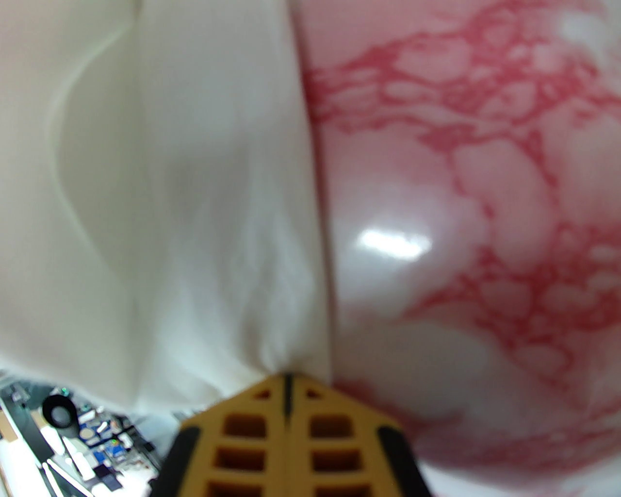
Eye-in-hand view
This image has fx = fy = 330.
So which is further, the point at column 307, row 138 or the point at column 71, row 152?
point at column 71, row 152
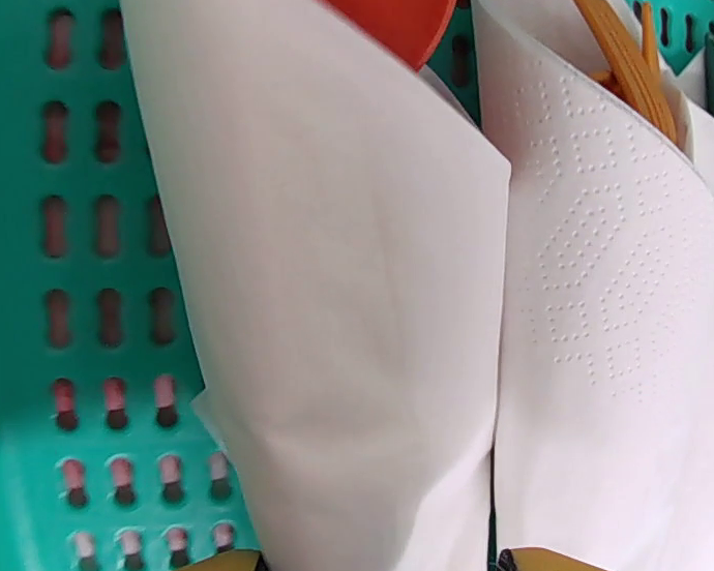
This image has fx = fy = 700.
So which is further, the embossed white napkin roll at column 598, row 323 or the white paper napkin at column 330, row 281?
embossed white napkin roll
